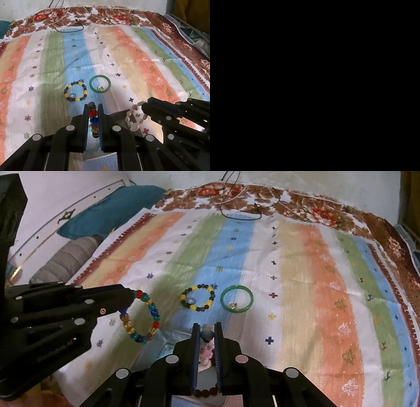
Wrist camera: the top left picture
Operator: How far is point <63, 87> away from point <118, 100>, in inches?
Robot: 7 inches
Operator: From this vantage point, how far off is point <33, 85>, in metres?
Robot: 0.33 metres
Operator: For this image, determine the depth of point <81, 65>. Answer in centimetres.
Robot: 42 centimetres
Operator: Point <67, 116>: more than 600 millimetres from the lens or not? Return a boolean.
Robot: false
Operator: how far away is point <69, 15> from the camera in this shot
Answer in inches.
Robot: 28 inches
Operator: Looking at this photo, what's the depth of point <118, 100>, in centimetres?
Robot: 34 centimetres
